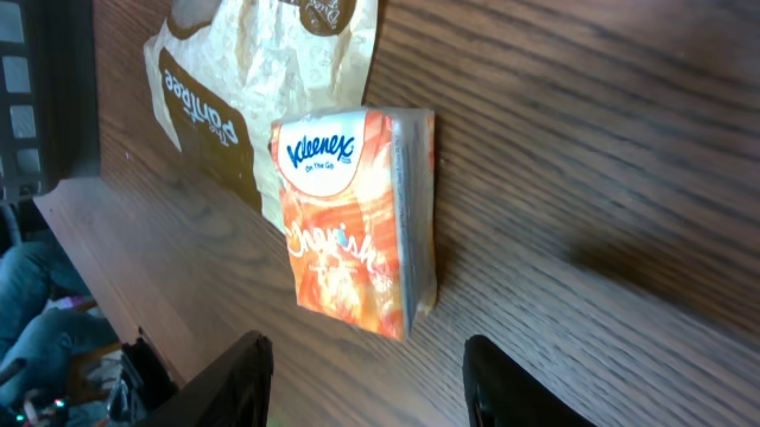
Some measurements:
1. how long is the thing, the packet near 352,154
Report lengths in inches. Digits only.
2.8
